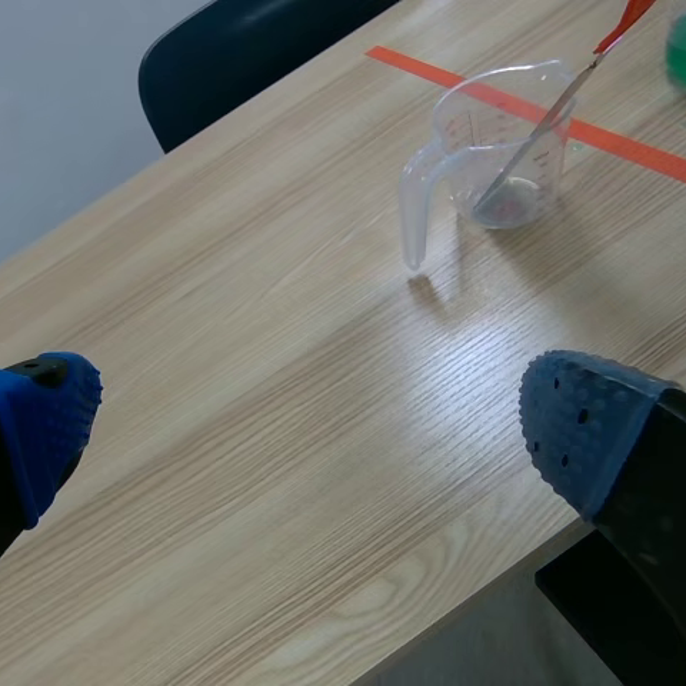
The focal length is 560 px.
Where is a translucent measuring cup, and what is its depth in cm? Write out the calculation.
Position in the image: (485, 117)
Opposite edges: (454, 88), (513, 227)
Span in pixels = sqrt((513 - 454)^2 + (227 - 88)^2) = 151 px
Actual span: about 11.0 cm
Distance from the camera = focal length * actual span / span in pixels = 560 * 11.0 / 151 = 40.8 cm
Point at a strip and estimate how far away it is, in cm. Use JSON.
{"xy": [679, 167], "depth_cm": 39.3}
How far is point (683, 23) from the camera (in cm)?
41.5
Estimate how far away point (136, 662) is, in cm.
32.5
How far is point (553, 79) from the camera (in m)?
0.373
